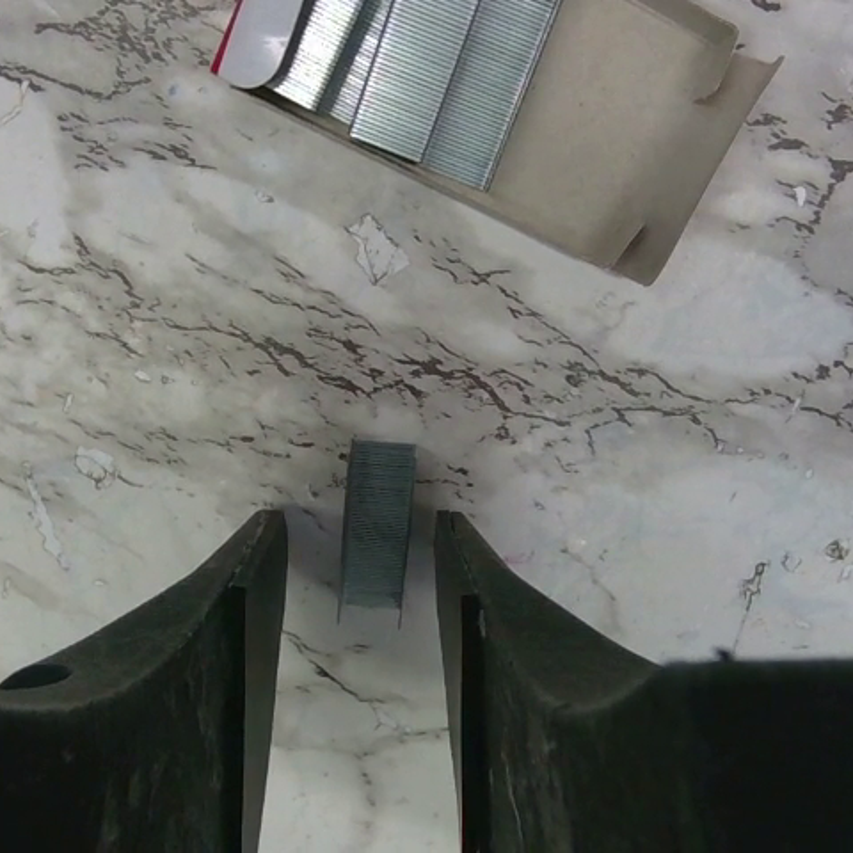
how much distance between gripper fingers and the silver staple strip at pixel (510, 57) about 8.6 cm
